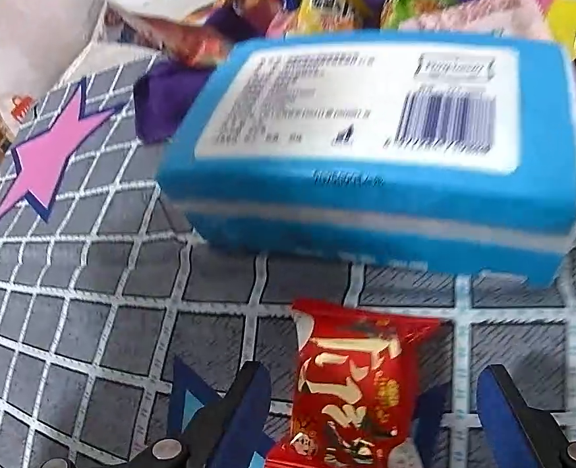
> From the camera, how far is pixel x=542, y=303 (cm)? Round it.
~12 centimetres.
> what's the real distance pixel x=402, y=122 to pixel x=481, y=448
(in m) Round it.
~0.11 metres.
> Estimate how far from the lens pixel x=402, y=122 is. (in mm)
~120 millimetres.
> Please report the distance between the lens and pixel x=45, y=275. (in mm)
~232 millimetres.
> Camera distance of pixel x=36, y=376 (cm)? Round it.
~19 centimetres.
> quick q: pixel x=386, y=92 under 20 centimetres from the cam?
Yes.
